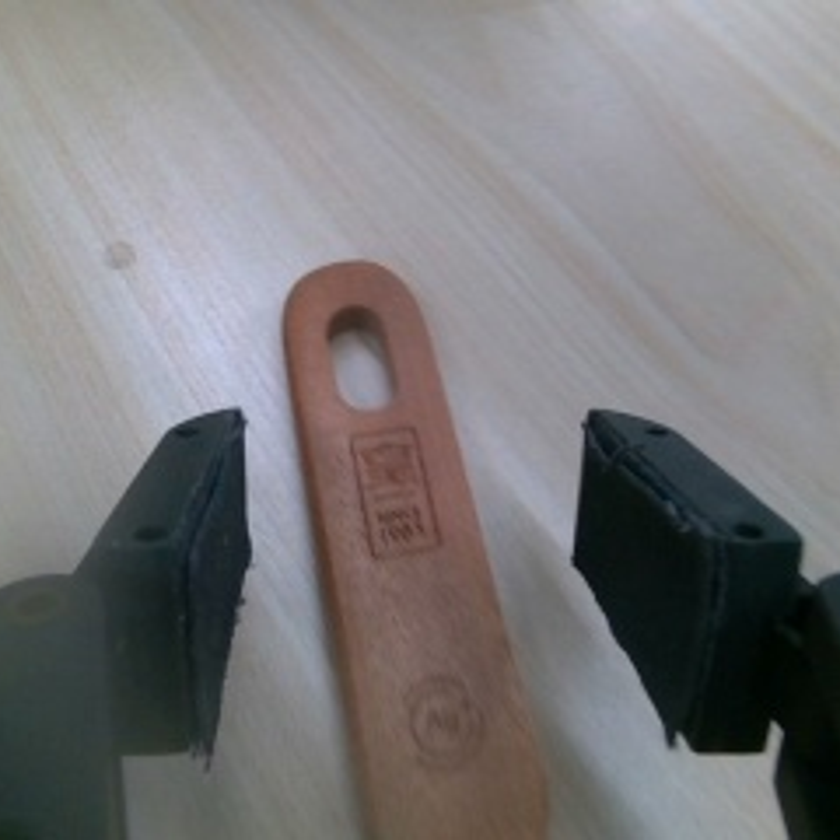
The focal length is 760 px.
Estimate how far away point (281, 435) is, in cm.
12.8
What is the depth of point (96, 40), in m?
0.166
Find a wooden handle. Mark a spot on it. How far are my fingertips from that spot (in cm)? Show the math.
Where the fingertips would meet: at (408, 477), depth ≈ 11.2 cm
Wooden handle: at (393, 561), depth ≈ 11.6 cm
Forward = object depth − fingertip depth = 11.6 − 11.2 = 0.4 cm
Right of the fingertips ≈ -0.2 cm
Down from the fingertips ≈ 1.3 cm
Total distance = √(forward² + right² + down²) = √(0.4² + (-0.2)² + 1.3²) = 1.4 cm
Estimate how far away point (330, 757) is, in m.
0.107
